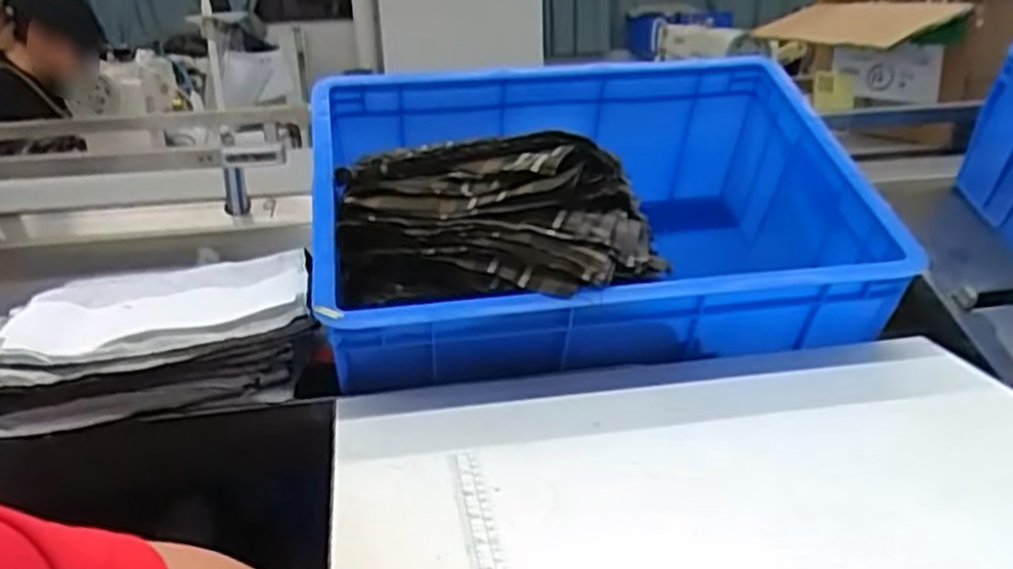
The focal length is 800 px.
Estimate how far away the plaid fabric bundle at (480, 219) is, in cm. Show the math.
Edge pixels: (334, 240), (639, 204)
Actual size ≈ 27.2 cm
Apparent size = sqrt((639 - 334)^2 + (240 - 204)^2) = 307 px
Distance = focal length * actual size / apparent size = 800 * 27.2 / 307 = 70.9 cm
